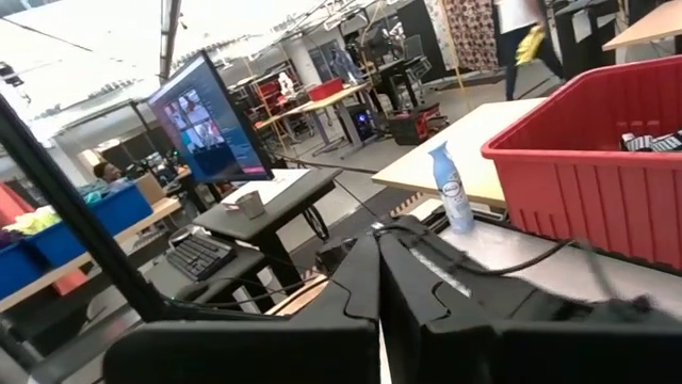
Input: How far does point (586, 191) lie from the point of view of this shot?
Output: ~23.5 in
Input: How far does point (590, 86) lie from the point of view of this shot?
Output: ~32.7 in
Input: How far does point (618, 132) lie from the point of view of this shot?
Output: ~33.5 in
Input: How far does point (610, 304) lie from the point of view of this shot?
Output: ~11.1 in
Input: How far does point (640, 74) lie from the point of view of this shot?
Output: ~30.0 in
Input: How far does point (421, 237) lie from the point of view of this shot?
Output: ~17.8 in
